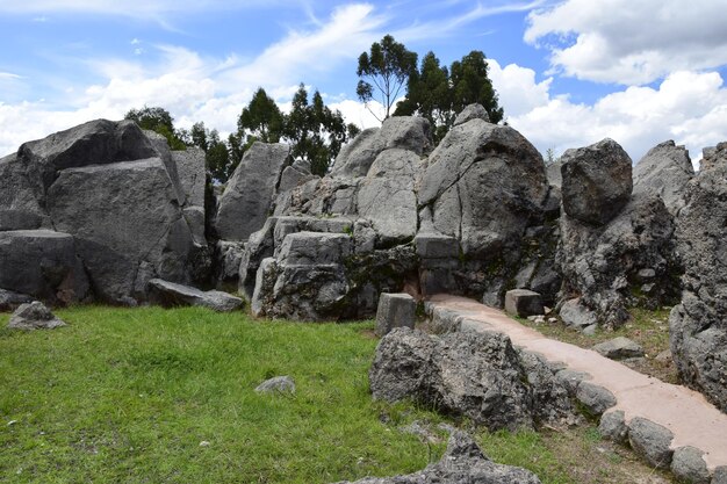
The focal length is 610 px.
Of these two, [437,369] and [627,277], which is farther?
[627,277]

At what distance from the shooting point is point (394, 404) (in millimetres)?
6859

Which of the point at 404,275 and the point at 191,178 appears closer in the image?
the point at 404,275

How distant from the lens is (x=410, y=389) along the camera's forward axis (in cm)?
693

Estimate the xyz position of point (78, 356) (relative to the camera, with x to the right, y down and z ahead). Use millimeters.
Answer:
(-3842, 1549, 8281)

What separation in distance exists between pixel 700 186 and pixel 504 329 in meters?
3.94

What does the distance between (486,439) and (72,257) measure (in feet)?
33.3

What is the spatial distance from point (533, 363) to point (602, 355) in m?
1.47

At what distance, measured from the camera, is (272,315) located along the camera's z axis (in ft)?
39.2

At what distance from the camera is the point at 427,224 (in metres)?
13.9

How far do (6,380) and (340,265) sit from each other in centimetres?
652

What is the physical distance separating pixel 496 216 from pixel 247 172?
912 cm

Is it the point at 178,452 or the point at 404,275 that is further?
the point at 404,275

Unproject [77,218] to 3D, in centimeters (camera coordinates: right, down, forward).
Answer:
(-631, -51, 1355)

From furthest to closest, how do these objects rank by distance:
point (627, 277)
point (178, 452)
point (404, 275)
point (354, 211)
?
point (354, 211) > point (404, 275) > point (627, 277) > point (178, 452)

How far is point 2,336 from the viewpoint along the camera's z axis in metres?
9.38

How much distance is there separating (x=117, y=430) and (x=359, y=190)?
35.2ft

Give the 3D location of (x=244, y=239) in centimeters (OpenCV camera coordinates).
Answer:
(-354, -7, 1828)

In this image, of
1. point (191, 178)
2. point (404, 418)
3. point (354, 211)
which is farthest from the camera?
point (191, 178)

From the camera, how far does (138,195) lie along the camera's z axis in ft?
45.8

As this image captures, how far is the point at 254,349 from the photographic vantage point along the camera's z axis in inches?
356

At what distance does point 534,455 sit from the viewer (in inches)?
231

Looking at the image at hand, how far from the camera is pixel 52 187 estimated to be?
45.3 feet
